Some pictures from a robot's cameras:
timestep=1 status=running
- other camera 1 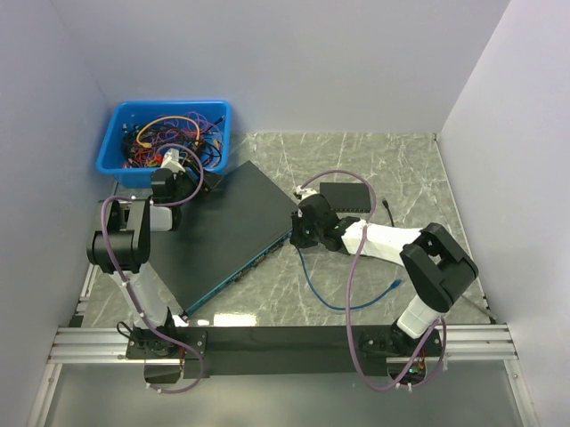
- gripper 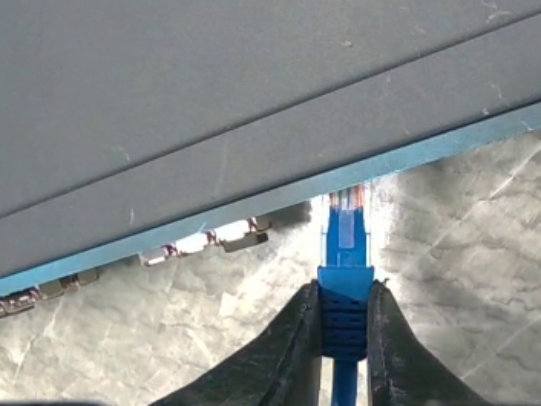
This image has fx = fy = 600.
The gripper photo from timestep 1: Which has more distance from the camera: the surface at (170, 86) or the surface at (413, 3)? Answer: The surface at (170, 86).
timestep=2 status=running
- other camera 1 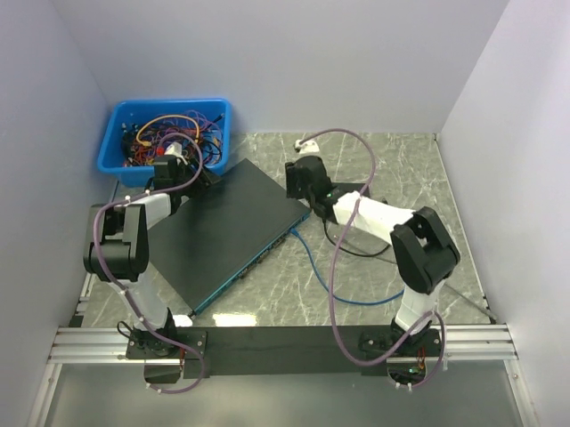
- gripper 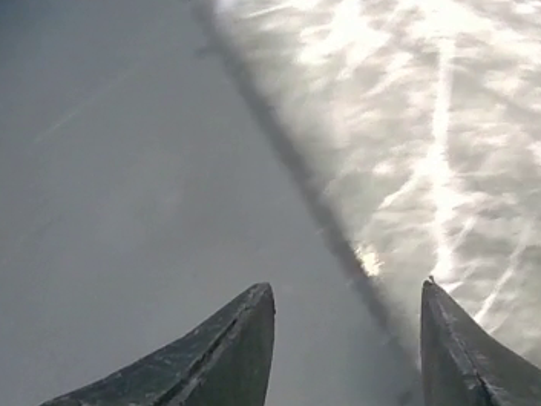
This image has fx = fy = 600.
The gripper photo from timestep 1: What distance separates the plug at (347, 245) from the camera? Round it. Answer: Its depth is about 14 cm.
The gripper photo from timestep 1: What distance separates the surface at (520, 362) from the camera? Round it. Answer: 16 cm.
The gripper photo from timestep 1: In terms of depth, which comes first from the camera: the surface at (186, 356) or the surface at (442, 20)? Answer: I'd say the surface at (442, 20).
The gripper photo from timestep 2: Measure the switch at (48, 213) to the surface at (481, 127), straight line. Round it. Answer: I get 18 cm.
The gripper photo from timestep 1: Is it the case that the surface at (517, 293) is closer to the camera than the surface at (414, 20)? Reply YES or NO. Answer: NO
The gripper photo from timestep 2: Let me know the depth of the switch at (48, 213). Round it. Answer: Around 26 cm.
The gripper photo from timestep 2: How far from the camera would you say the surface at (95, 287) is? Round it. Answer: Roughly 24 cm from the viewpoint.
